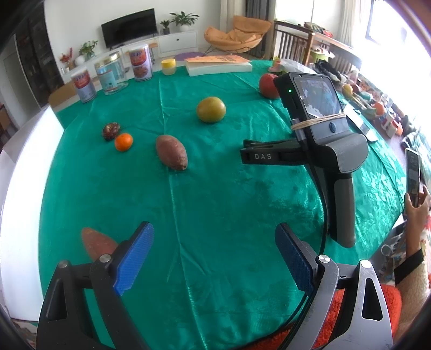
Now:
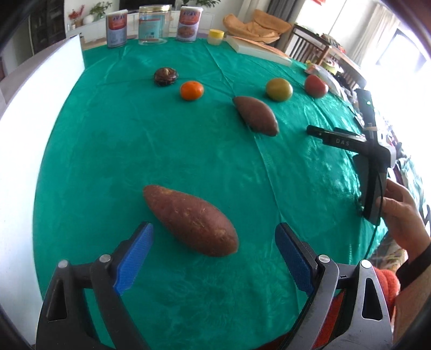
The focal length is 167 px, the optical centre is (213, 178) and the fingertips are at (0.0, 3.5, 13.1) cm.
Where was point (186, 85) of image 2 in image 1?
[117, 139]
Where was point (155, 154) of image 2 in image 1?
[95, 203]
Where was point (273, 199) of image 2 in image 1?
[175, 233]
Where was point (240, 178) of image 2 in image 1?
[147, 216]
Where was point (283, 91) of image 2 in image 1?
[211, 111]
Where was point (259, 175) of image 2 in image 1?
[165, 211]
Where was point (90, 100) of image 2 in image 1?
[65, 162]
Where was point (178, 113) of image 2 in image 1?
[114, 165]
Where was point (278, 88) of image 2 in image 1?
[204, 109]
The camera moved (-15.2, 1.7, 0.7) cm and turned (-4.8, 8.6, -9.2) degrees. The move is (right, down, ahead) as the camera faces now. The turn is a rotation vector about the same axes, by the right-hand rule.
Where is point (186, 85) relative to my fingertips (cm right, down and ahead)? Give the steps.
Same point in image 1: (117, 139)
Lens distortion: too large to triangulate
Depth by eye ≈ 21.3 cm
Right of the camera ≈ -3.9 cm
Down from the camera ≈ -13.4 cm
Offset = (right, down, depth) − fingertips = (-3.9, -13.4, 21.3) − (0.0, 3.5, 13.1) = (-3.9, -16.9, 8.2) cm
Between the fingers? no
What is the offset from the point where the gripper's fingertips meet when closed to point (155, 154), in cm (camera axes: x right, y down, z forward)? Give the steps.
Same point in image 1: (95, 203)
Lens distortion: too large to triangulate
Depth by eye ≈ 17.6 cm
Right of the camera ≈ -6.4 cm
Down from the camera ≈ -2.7 cm
Offset = (right, down, depth) − fingertips = (-6.4, -2.7, 17.6) − (0.0, 3.5, 13.1) = (-6.4, -6.2, 4.5) cm
Between the fingers? no
